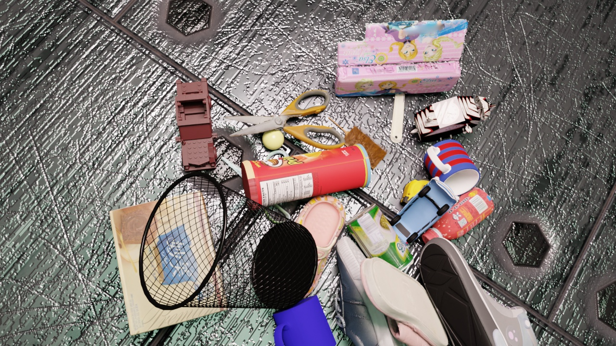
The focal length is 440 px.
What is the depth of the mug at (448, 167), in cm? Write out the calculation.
Opposite edges: (435, 143), (467, 191)
Actual size across the view ≈ 10.4 cm
Size in the image = √((467 − 435)² + (191 − 143)²) = 58 px
Distance = focal length × actual size ÷ size in the image = 440 × 10.4 ÷ 58 = 78.9 cm
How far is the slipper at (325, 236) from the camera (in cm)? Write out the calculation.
Opposite edges: (343, 208), (304, 296)
Actual size across the view ≈ 16.7 cm
Size in the image = √((343 − 304)² + (296 − 208)²) = 96 px
Distance = focal length × actual size ÷ size in the image = 440 × 16.7 ÷ 96 = 76.5 cm
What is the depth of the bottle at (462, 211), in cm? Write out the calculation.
Opposite edges: (424, 243), (487, 194)
Actual size across the view ≈ 14.6 cm
Size in the image = √((487 − 424)² + (243 − 194)²) = 80 px
Distance = focal length × actual size ÷ size in the image = 440 × 14.6 ÷ 80 = 80.3 cm
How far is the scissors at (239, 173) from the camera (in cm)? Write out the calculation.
Opposite edges: (221, 156), (291, 218)
Actual size across the view ≈ 17.1 cm
Size in the image = √((291 − 221)² + (218 − 156)²) = 94 px
Distance = focal length × actual size ÷ size in the image = 440 × 17.1 ÷ 94 = 80.0 cm
